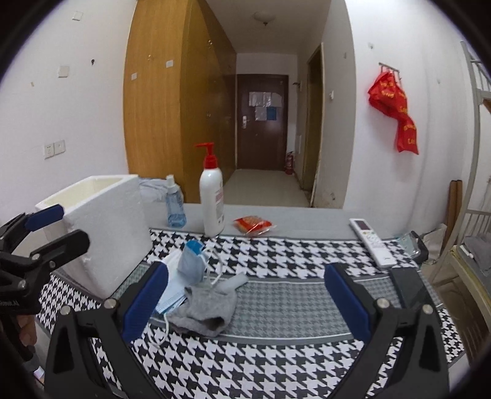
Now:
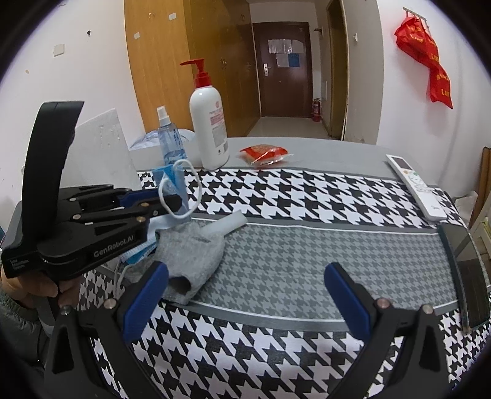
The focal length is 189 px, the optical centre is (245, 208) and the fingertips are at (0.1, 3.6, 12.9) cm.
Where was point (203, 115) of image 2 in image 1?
[211, 193]
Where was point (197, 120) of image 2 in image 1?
[206, 198]
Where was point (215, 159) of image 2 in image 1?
[215, 228]
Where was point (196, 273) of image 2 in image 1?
[226, 315]
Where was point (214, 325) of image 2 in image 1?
[237, 347]
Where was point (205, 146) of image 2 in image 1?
[209, 218]
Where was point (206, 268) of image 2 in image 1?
[231, 311]
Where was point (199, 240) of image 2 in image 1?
[220, 293]
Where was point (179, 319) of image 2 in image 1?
[212, 347]
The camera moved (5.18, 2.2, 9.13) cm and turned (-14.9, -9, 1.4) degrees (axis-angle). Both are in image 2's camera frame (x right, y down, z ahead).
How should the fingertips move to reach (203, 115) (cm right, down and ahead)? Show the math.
Match in image 1: (211, 193)
Lens distortion: too large to triangulate
Depth ~ 26.2 cm
Right of the camera ~ -6.5 cm
Down from the camera ~ -14.6 cm
Offset = (right, down, depth) - fingertips = (-6.5, -14.6, 26.2) - (0.1, 3.6, 12.9) = (-6.6, -18.2, 13.3) cm
Between the fingers? no
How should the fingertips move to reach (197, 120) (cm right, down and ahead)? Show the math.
Match in image 1: (206, 198)
Lens distortion: too large to triangulate
Depth ~ 26.8 cm
Right of the camera ~ -7.6 cm
Down from the camera ~ -13.9 cm
Offset = (right, down, depth) - fingertips = (-7.6, -13.9, 26.8) - (0.1, 3.6, 12.9) = (-7.7, -17.5, 13.9) cm
Between the fingers? no
